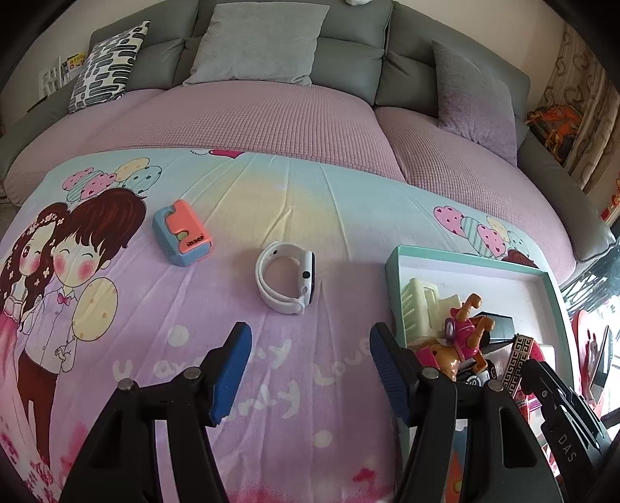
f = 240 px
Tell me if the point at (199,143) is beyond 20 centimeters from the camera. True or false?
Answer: True
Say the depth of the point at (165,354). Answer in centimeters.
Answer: 15.0 centimeters from the camera.
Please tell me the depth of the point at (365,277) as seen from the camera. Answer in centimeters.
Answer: I'd estimate 21.5 centimeters.
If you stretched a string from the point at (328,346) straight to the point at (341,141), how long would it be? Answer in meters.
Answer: Just about 0.352 meters.
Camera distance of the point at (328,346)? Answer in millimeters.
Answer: Looks like 177 millimeters.
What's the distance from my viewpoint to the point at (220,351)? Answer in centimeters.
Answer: Approximately 8.8 centimeters.
